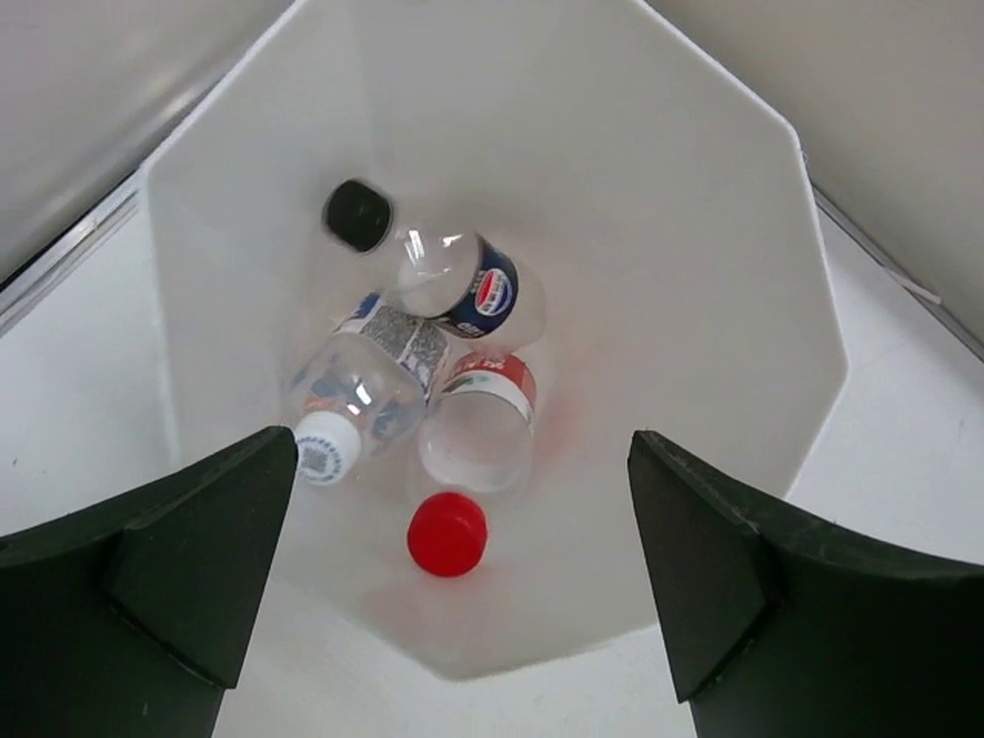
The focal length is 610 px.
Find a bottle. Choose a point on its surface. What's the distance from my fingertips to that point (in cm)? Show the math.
Where the fingertips would meet: at (458, 442), depth ≈ 14.9 cm
Bottle: at (363, 391), depth ≈ 30.3 cm
Ahead = object depth - fingertip depth = 30.3 - 14.9 = 15.4 cm
Right of the fingertips ≈ -5.3 cm
Down from the fingertips ≈ -0.8 cm
Straight-line distance = √(ahead² + right² + down²) = √(15.4² + (-5.3)² + (-0.8)²) = 16.3 cm
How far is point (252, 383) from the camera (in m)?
0.235
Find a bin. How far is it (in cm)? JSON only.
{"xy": [606, 154], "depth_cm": 25.6}
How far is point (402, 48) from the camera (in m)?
0.216
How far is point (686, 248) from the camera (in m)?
0.255
